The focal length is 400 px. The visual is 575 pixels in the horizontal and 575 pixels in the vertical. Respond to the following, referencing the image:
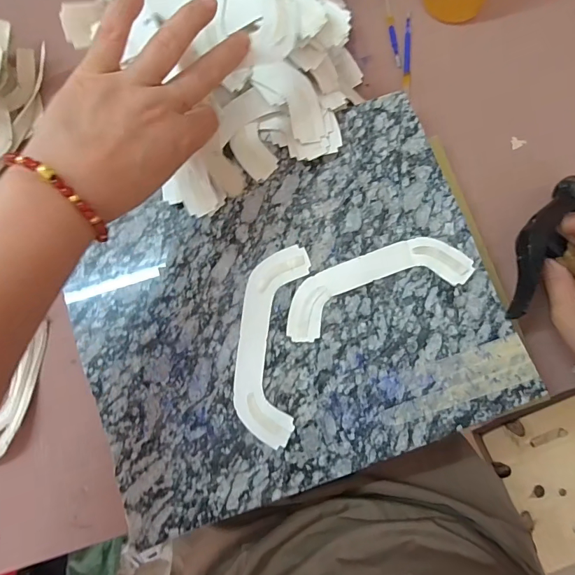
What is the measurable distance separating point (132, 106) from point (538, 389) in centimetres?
36.4

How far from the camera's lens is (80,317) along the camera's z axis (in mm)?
351

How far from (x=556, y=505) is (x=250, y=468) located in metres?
0.487

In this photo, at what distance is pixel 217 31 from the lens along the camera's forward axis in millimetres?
324

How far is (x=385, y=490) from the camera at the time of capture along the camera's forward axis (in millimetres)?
390

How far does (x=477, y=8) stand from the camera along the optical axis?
0.418m

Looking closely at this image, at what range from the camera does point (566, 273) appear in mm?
337

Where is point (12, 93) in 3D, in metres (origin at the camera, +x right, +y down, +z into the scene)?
(-0.285, -0.201, 0.416)

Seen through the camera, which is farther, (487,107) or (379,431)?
(487,107)

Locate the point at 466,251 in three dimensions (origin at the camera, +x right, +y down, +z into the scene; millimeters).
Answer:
(157, -32, 352)

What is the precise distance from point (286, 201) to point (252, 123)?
8.0 cm

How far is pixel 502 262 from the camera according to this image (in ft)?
1.225

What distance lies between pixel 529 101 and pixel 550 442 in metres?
0.457

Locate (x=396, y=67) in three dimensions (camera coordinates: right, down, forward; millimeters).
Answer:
(115, -230, 421)

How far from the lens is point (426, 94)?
0.417 metres

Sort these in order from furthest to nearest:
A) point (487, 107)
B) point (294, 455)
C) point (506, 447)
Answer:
point (506, 447) > point (487, 107) > point (294, 455)

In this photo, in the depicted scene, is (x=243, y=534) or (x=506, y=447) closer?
(x=243, y=534)

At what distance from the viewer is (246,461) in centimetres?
32.8

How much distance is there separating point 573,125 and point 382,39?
0.214 metres

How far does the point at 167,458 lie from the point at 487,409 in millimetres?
265

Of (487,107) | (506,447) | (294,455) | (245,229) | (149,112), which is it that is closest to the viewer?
(149,112)

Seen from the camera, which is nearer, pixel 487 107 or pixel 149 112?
pixel 149 112

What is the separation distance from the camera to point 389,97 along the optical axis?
380mm
